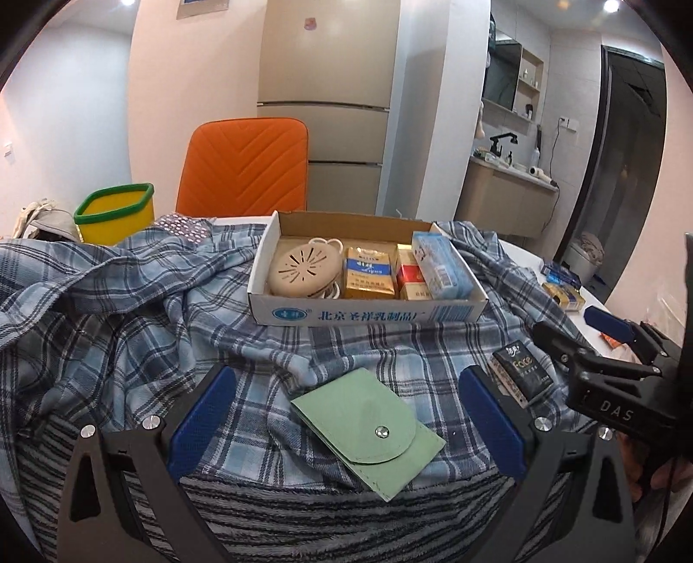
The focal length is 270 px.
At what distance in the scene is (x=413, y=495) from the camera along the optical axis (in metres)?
0.13

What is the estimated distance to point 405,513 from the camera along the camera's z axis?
11.2cm

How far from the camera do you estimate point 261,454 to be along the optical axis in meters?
0.15

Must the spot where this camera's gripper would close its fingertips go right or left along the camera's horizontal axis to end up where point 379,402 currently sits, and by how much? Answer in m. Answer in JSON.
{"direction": "right", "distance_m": 0.025}

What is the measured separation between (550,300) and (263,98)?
1.05 metres

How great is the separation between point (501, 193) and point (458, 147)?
0.41 meters

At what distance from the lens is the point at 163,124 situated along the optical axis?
105.7 centimetres

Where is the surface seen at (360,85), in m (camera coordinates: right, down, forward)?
(0.057, -0.780, 0.801)

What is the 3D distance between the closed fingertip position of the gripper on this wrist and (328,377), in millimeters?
73

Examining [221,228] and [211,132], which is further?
[211,132]

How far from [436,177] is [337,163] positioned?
514mm

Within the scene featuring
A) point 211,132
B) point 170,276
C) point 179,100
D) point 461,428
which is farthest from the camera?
point 179,100

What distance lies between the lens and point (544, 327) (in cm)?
14.0

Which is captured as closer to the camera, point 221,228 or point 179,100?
point 221,228

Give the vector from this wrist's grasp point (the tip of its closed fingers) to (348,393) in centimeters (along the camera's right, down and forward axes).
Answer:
(0.2, 4.1, 5.3)

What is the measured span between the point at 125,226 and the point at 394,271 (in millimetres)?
382

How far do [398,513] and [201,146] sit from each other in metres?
0.78

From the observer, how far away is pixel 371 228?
38.7 cm

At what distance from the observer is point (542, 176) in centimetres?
136.5

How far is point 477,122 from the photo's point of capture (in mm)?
1031

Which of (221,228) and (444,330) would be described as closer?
(444,330)

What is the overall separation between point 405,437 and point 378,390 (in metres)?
0.04

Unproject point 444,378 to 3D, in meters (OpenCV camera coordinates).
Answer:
(0.089, 0.080, 0.218)

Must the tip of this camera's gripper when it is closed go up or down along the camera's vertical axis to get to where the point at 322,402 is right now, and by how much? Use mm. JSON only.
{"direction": "down", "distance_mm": 43}

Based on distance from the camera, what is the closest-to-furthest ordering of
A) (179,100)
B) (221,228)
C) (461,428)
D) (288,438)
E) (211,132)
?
(288,438)
(461,428)
(221,228)
(211,132)
(179,100)

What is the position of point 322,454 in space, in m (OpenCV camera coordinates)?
(-0.015, 0.107, 0.148)

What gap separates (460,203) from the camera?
139.9 centimetres
